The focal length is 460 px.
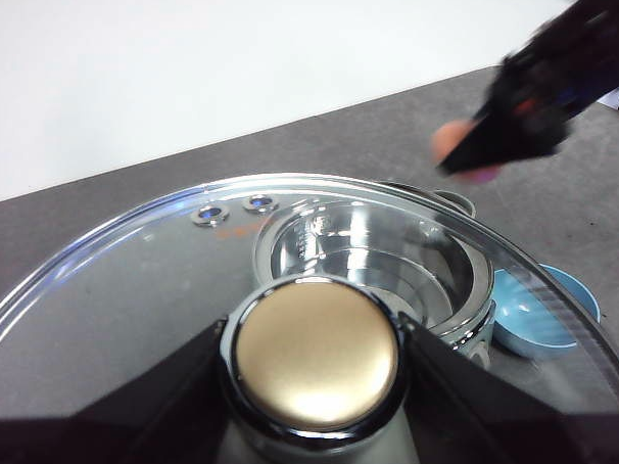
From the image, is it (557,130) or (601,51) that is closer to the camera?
(601,51)

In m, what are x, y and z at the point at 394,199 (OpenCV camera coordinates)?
(0.043, -0.016, 0.234)

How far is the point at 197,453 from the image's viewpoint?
9.7 cm

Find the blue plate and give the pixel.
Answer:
(537, 316)

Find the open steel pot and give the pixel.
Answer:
[377, 260]

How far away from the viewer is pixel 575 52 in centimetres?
29.9

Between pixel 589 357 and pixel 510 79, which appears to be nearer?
pixel 589 357

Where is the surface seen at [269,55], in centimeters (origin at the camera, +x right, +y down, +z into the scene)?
(-7.4, -32.6, 86.3)

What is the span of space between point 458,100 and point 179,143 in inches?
23.44

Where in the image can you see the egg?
[448, 139]

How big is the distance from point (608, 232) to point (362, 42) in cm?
56.9

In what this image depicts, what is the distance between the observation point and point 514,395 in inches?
3.36

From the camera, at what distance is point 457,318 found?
403 mm

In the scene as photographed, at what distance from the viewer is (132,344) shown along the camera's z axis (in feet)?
0.630

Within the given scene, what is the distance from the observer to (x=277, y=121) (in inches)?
37.80

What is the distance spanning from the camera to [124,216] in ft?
0.642

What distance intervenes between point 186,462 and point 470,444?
0.054 m

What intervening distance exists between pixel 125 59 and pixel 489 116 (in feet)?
2.048

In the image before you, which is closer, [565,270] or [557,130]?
[557,130]

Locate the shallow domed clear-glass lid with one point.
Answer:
[133, 285]

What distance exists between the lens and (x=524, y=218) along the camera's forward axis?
0.699 metres
